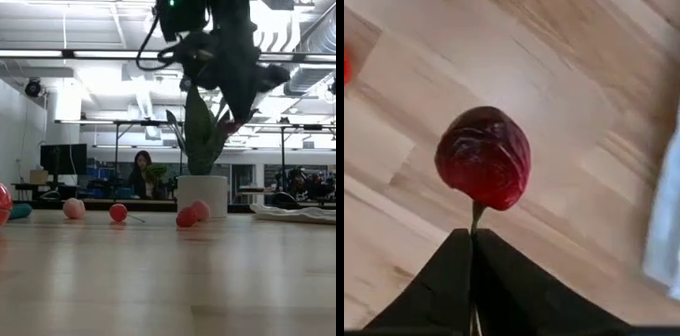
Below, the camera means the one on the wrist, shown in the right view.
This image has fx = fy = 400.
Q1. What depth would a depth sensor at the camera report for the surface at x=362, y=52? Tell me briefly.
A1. Maybe 209 millimeters.

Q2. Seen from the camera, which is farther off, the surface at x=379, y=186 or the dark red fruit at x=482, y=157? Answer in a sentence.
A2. I think the surface at x=379, y=186.

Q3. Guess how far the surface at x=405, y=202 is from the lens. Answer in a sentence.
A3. It's roughly 254 millimeters from the lens.

